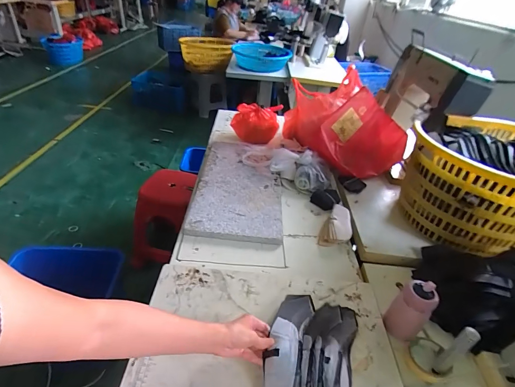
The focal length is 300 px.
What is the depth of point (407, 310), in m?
0.65
